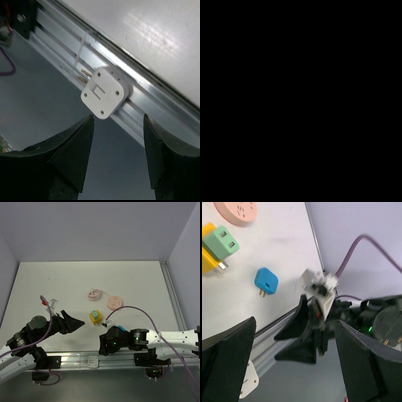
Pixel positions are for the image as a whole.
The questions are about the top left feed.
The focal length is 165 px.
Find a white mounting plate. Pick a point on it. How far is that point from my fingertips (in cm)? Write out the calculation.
Where the fingertips would meet: at (117, 119), depth ≈ 14.9 cm
White mounting plate: at (103, 93), depth ≈ 22.4 cm
Forward = object depth − fingertip depth = 22.4 − 14.9 = 7.5 cm
Right of the fingertips ≈ -2.2 cm
Down from the fingertips ≈ -2.7 cm
Total distance = √(forward² + right² + down²) = √(7.5² + (-2.2)² + (-2.7)²) = 8.3 cm
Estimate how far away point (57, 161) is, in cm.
7.2
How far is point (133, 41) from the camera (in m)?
0.20
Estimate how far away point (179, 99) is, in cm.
19.7
